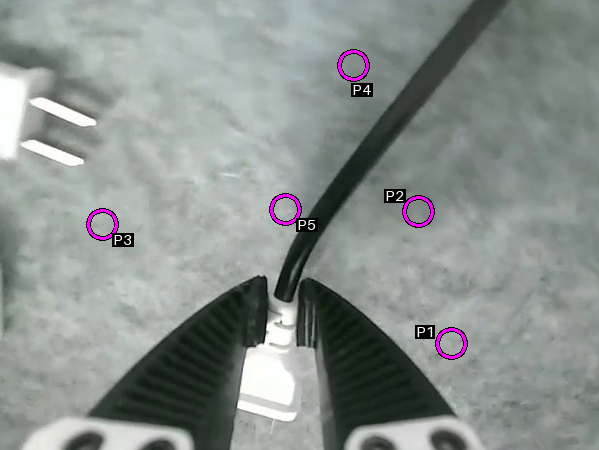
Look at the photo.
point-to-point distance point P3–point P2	10 cm
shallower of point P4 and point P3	Point P4
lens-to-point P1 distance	16 cm
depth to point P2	14 cm
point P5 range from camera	14 cm
